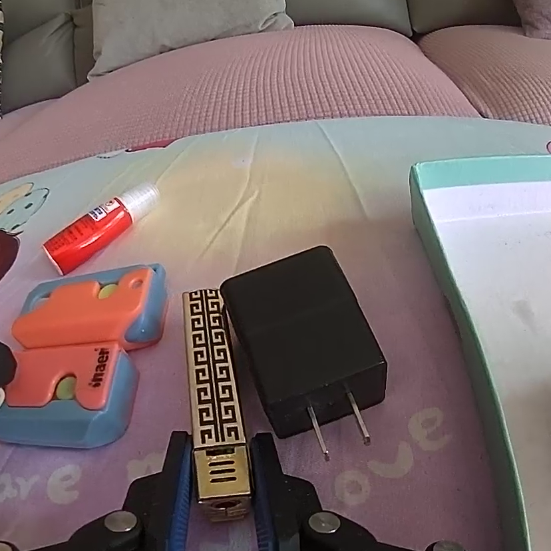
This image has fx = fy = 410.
**Could you estimate how far the gold-and-black patterned rectangular lighter is from the camera?**
11.7 centimetres

**Find the true width of the gold-and-black patterned rectangular lighter.**
1.5 centimetres

**I'd like the distance from the camera to the cartoon-print bedsheet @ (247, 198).**
21.4 centimetres

